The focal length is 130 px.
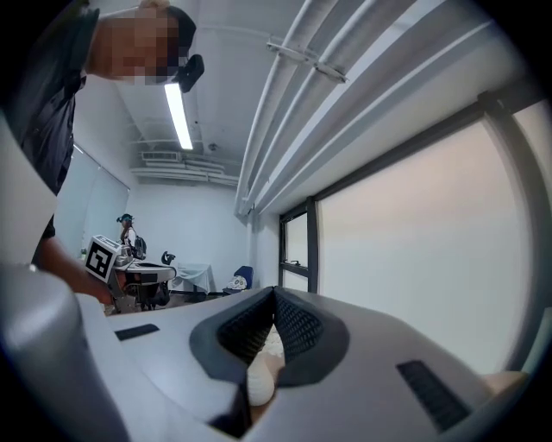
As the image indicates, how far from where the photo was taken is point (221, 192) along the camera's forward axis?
2981mm

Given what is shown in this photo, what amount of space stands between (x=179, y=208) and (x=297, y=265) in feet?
9.037

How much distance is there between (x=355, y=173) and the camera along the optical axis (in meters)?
0.906

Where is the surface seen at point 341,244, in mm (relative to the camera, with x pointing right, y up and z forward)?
(591, -204, 1083)

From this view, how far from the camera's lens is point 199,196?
2778 millimetres

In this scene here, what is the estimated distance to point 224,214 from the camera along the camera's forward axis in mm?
2903

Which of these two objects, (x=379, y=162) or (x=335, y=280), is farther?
(x=335, y=280)

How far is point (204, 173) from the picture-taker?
8.291 feet

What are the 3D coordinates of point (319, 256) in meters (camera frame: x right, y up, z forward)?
(0.483, -0.379, 1.347)

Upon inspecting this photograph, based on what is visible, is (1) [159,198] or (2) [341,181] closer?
(2) [341,181]

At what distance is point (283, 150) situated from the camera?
100.8cm

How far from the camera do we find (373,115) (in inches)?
18.47

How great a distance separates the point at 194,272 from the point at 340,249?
7.773 ft

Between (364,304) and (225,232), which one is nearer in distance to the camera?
(364,304)

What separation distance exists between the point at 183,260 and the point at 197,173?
1887 millimetres

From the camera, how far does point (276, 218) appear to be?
2297 millimetres

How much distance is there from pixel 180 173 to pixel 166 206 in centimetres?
81.0
